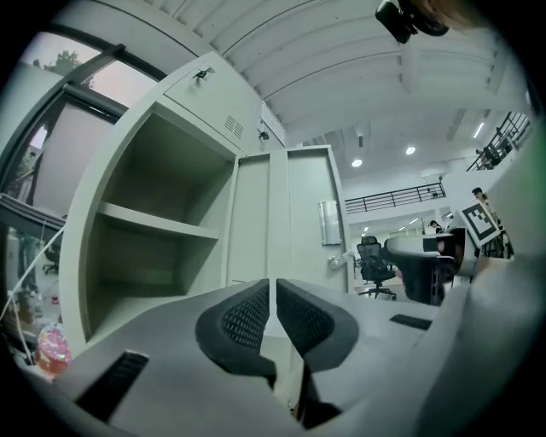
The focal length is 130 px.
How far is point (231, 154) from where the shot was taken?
339 millimetres

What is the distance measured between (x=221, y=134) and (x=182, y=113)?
0.113 metres

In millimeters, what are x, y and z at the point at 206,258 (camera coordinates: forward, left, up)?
(322, 180, -112)

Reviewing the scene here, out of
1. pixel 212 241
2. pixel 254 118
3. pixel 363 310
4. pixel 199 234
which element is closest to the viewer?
pixel 363 310

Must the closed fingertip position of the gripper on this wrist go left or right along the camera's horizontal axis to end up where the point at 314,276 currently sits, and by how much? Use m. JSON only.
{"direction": "right", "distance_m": 0.069}

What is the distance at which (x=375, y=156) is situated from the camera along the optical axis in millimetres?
4653

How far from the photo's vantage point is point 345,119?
125.3 cm

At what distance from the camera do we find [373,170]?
529.7 cm

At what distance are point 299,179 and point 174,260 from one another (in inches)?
22.94

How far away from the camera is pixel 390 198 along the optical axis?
493.3 cm

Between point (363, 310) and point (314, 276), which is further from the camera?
point (314, 276)

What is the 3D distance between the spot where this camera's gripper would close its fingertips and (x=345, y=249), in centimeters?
16.7

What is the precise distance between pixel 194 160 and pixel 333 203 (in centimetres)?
40.4

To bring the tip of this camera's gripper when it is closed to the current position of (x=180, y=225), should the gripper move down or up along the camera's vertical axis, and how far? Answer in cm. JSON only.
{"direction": "up", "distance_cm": 3.7}

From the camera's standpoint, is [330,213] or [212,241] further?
[212,241]

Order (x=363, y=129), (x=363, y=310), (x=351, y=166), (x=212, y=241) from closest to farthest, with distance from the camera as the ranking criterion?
(x=363, y=310)
(x=212, y=241)
(x=363, y=129)
(x=351, y=166)

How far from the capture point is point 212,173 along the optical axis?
0.419 m

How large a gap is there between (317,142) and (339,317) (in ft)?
17.633

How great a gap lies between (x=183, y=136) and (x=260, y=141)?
29.6cm

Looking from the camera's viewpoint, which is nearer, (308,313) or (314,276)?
(308,313)

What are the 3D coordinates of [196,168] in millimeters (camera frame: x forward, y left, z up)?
(387, 258, 165)

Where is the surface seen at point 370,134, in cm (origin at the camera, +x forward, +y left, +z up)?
(368.8, -370.9, 313.8)

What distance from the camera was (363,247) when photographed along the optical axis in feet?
7.441

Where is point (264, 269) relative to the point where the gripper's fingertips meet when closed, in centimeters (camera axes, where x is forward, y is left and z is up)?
(13.6, 2.5, -5.1)

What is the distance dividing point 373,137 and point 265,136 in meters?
5.861

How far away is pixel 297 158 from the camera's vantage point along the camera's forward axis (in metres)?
0.311

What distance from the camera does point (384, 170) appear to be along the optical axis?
5.079 m
